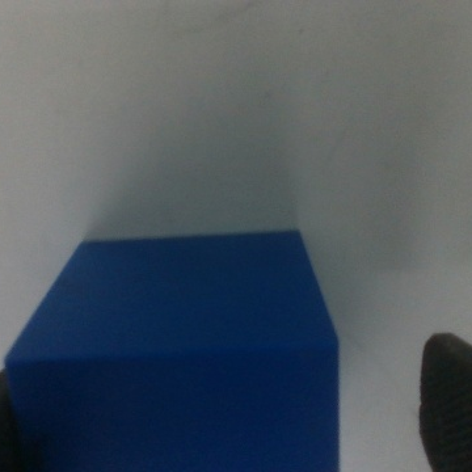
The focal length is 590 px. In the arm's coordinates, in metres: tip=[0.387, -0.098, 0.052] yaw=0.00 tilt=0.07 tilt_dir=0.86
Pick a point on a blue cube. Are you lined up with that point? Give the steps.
Blue cube: at (172, 358)
Going straight down, the gripper lands at: (245, 391)
Offset right in the picture: about -0.013 m
Offset up in the picture: about 0.022 m
Picture right, in the arm's axes = (cos(yaw), sin(yaw)) = (cos(0.00), sin(0.00)) = (1.000, 0.000)
Picture up, in the arm's axes = (-sin(yaw), cos(yaw)) = (0.000, 1.000)
Move = offset right * picture right + offset up * picture up = -0.013 * (1.000, 0.000) + 0.022 * (0.000, 1.000) = (-0.013, 0.022) m
Goal = tip + move = (0.387, -0.098) + (-0.013, 0.022) = (0.374, -0.076) m
Distance to move = sqrt((-0.013)^2 + 0.022^2) = 0.026 m
Lined up (within 0.02 m)? 0.026 >= 0.02, so no
